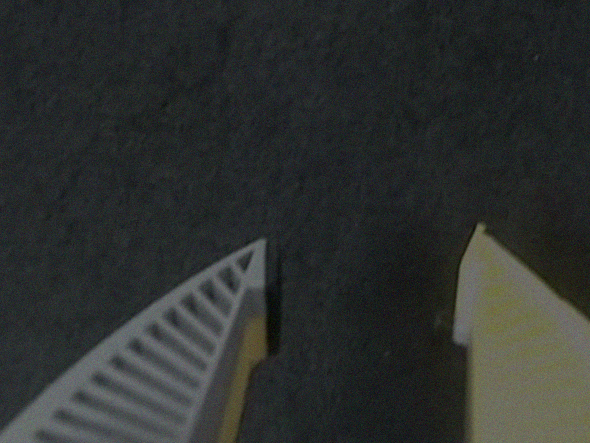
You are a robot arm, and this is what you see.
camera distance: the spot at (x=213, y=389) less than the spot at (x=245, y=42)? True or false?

true

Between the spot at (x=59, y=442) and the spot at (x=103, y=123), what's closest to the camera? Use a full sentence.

Of the spot at (x=59, y=442) and the spot at (x=103, y=123), the one in front from the camera's view is the spot at (x=59, y=442).

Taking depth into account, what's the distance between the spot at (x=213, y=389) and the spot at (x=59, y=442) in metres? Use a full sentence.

The Euclidean distance from the spot at (x=213, y=389) to the spot at (x=59, y=442) measures 0.020 metres.

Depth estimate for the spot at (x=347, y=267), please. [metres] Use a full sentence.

From the lens, the spot at (x=347, y=267) is about 0.156 metres away.

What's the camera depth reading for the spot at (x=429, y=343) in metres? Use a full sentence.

The z-distance from the camera to the spot at (x=429, y=343) is 0.152 metres.

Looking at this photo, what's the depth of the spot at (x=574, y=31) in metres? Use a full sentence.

From where the picture was taken, the spot at (x=574, y=31) is about 0.151 metres away.

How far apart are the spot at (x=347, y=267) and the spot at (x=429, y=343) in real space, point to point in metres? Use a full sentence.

Taking depth into account, the spot at (x=347, y=267) and the spot at (x=429, y=343) are 0.023 metres apart.

